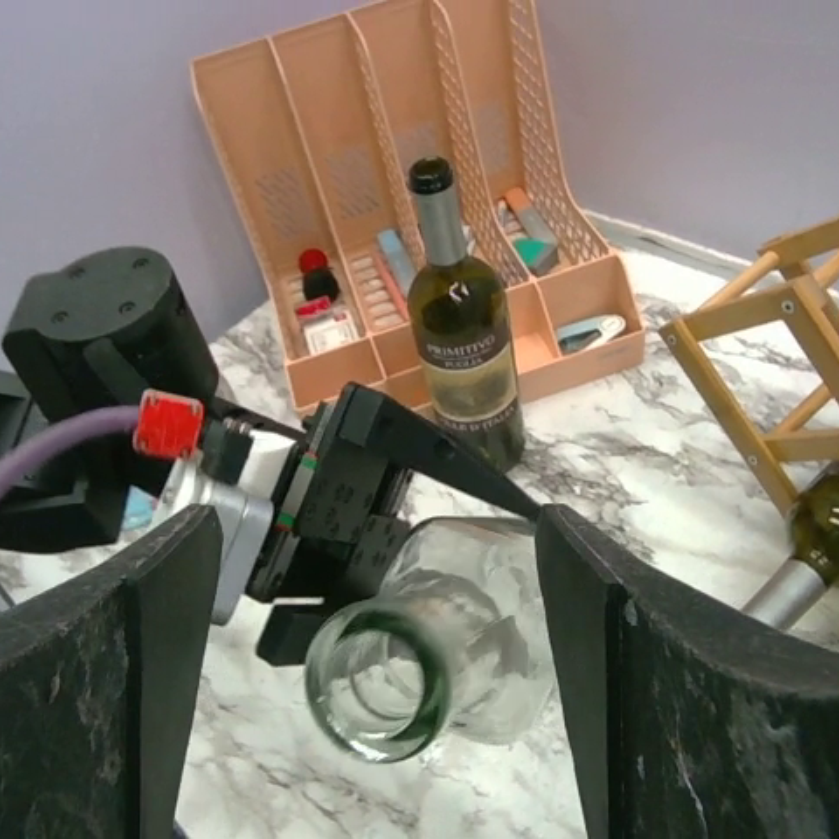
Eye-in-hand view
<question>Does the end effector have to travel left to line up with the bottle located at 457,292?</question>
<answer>No</answer>
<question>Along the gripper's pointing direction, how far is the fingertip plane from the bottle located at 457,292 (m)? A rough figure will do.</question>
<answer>0.33 meters</answer>
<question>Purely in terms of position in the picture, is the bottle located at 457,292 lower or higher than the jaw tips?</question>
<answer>Higher</answer>
